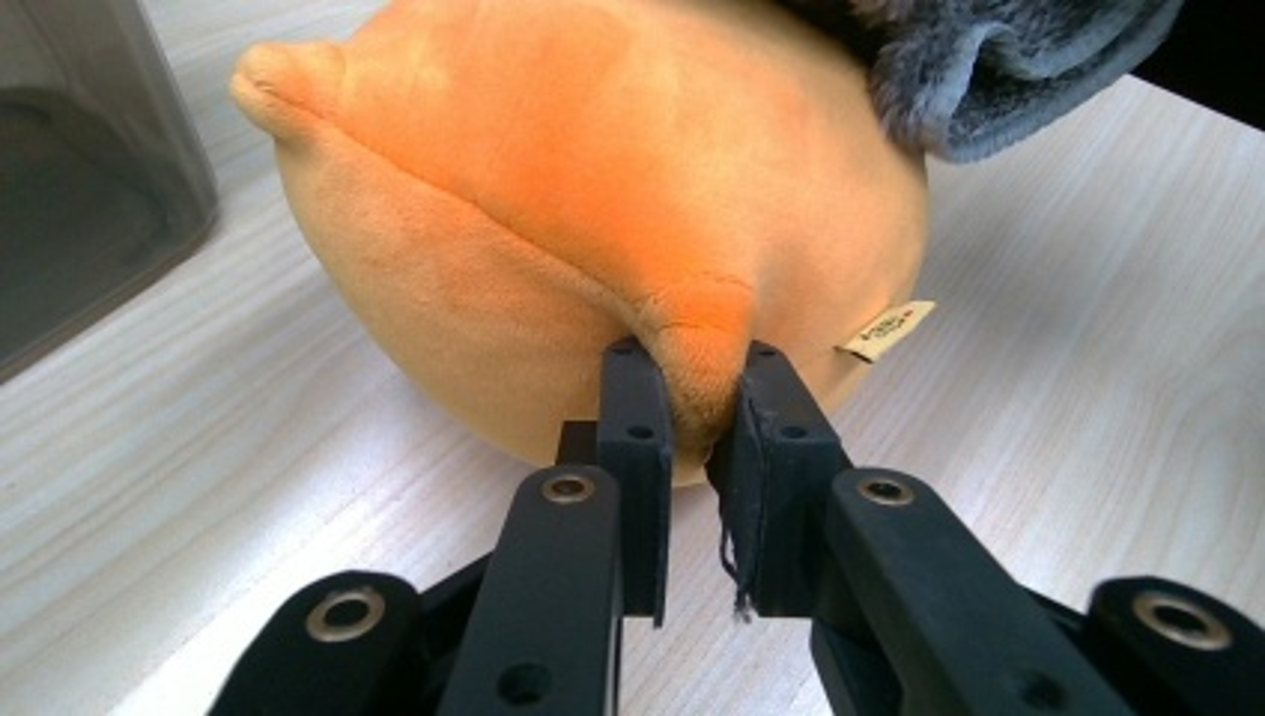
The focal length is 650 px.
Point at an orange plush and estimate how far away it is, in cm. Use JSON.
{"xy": [598, 195], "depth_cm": 10.1}
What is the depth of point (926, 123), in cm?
12.8
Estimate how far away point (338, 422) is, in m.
0.173
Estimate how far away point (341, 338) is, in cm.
18.8
